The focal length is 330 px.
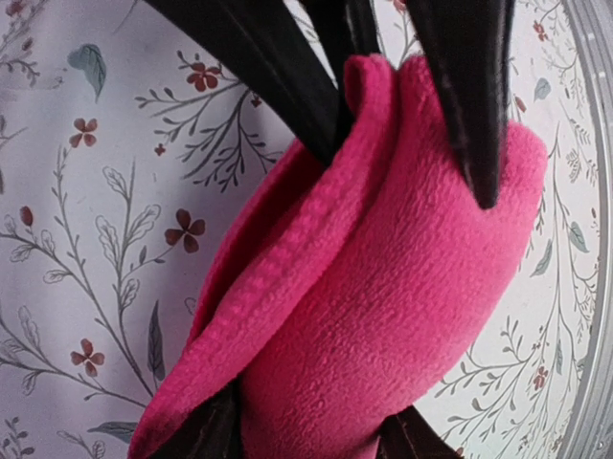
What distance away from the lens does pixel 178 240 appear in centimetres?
10.6

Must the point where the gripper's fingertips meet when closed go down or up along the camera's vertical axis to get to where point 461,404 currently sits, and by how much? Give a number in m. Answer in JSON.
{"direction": "down", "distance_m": 0.039}

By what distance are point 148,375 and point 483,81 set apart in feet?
0.421

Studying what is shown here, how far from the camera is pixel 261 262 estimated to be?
66 mm

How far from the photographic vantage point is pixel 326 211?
63 millimetres

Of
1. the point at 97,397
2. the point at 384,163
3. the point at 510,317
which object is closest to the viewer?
the point at 384,163

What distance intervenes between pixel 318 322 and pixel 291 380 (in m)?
0.015

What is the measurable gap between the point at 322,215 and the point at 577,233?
0.657 ft

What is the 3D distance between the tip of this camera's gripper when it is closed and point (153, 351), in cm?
5.5

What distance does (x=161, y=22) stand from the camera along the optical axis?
10.5 centimetres

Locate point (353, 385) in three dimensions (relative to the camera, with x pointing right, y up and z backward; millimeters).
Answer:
(10, -33, -62)

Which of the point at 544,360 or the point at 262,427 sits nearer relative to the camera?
the point at 262,427

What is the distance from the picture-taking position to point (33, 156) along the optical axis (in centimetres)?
9.2

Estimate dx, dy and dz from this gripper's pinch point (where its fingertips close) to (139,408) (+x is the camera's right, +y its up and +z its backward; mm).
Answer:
(-63, -18, -6)

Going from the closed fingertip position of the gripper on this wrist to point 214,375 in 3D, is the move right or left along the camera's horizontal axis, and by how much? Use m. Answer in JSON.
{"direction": "left", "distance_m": 0.021}

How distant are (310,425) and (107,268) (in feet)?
0.276

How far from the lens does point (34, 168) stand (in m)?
0.092

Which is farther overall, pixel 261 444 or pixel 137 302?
pixel 137 302

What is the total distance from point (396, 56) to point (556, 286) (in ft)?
0.524

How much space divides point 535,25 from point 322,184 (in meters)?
0.234

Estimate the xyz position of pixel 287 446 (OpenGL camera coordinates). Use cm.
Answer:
(-0.4, -5.3, -6.6)

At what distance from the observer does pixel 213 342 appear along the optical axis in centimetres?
6.6

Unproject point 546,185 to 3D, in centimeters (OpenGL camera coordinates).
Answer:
(14.1, 2.3, -15.3)

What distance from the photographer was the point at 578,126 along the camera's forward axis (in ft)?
0.550

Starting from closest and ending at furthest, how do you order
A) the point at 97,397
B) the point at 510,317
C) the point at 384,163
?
1. the point at 384,163
2. the point at 97,397
3. the point at 510,317

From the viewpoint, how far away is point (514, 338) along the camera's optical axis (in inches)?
5.67

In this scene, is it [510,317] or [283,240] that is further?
[510,317]
